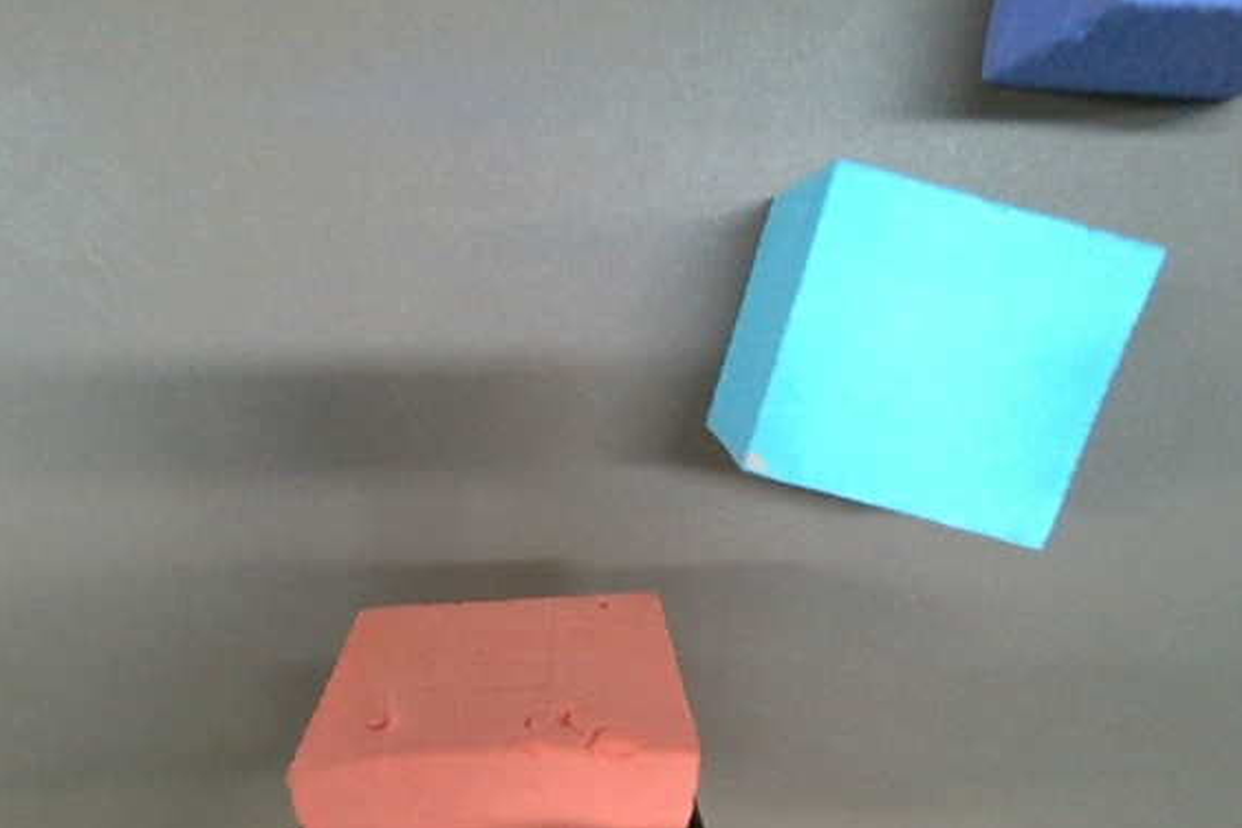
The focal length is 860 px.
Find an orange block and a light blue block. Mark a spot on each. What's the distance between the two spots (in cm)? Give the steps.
Orange block: pixel (494, 771), depth ≈ 12.5 cm
Light blue block: pixel (928, 342), depth ≈ 15.6 cm
Difference in the image plane ≈ 10.4 cm
Depth difference = 15.6 − 12.5 = 3.1 cm
Straight-line distance = √(difference in the image plane² + depth difference²) = √(10.4² + 3.1²) = 10.9 cm
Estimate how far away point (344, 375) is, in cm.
22.1
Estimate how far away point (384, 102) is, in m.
0.205
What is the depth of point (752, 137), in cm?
20.2
